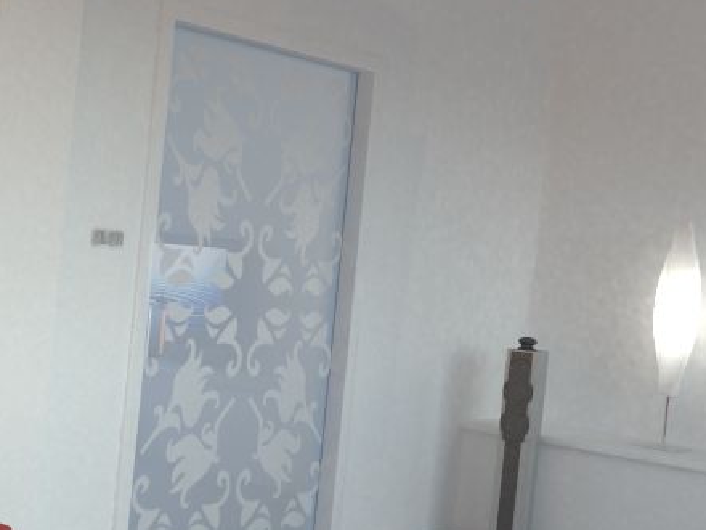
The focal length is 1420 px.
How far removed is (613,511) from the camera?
764 cm

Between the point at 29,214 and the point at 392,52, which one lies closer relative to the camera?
the point at 29,214

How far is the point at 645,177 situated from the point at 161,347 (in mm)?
3301

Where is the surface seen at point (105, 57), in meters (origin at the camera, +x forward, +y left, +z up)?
(5.89, 1.03, 0.86)

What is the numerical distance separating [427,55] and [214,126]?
1.60 meters

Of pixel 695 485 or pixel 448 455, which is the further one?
pixel 448 455

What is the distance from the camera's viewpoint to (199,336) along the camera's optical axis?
21.6ft

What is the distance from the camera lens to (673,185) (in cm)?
820

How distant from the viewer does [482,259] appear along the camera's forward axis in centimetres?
826

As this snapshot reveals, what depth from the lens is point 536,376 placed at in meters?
7.66

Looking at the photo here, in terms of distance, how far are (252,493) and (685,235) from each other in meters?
2.74

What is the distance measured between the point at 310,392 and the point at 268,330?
0.48 m

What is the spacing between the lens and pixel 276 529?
7137mm

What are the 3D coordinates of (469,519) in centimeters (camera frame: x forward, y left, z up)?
(820, -67, -146)

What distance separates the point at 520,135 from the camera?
27.8 feet

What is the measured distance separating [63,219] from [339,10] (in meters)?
2.17

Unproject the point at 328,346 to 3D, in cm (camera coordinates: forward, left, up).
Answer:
(735, 13, -42)

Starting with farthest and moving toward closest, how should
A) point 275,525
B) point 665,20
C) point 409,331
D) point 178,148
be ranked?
point 665,20 > point 409,331 > point 275,525 > point 178,148

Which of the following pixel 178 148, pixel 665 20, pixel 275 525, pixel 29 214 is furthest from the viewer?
pixel 665 20

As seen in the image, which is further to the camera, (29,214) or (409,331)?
(409,331)

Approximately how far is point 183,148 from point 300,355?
1343mm

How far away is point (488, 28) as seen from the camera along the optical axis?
26.6ft

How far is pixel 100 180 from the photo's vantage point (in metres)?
5.92
